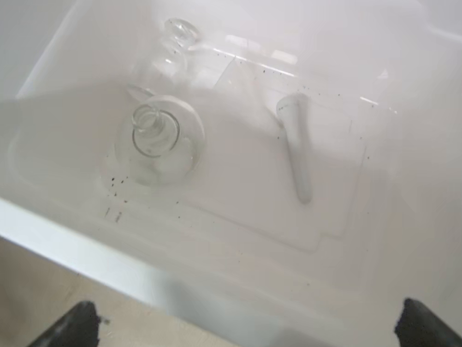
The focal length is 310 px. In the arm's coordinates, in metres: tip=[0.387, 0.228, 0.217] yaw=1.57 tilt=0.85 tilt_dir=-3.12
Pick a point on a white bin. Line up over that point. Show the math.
White bin: at (418, 12)
Going straight down, the gripper lands at: (247, 314)
Error right in the image: about 0.124 m
Error up in the image: about 0.179 m
Image right, in the arm's axes = (cos(yaw), sin(yaw)) = (cos(1.57), sin(1.57)) = (0.001, 1.000)
Image up, in the arm's axes = (-sin(yaw), cos(yaw)) = (-1.000, 0.001)
Move = error right * image right + error up * image up = 0.124 * (0.001, 1.000) + 0.179 * (-1.000, 0.001) = (-0.179, 0.124) m
Target = tip + move = (0.387, 0.228) + (-0.179, 0.124) = (0.208, 0.352) m
Length of the move = sqrt((-0.179)^2 + 0.124^2) = 0.218 m
Lined up to begin with (within 0.02 m)? 0.218 >= 0.02, so no
